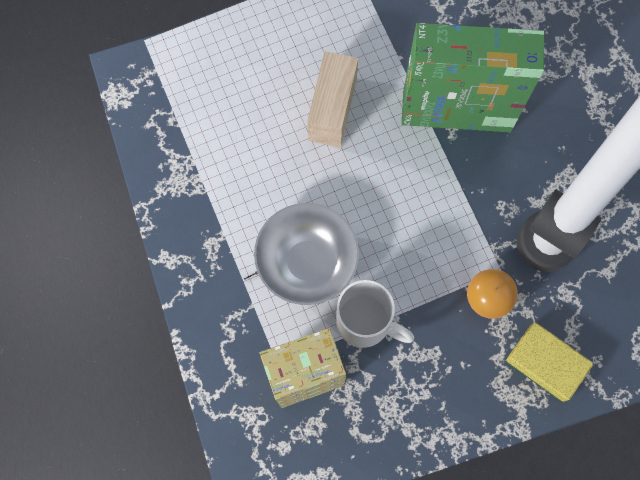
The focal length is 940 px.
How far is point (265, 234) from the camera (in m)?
1.310
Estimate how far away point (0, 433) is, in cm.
192.6
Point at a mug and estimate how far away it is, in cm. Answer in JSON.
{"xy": [368, 315], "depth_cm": 131.5}
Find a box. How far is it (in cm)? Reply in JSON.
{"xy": [470, 76], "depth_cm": 120.2}
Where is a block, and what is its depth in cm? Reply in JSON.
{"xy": [332, 99], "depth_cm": 131.4}
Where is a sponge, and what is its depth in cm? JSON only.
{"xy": [549, 362], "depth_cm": 126.5}
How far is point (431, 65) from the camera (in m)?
1.178
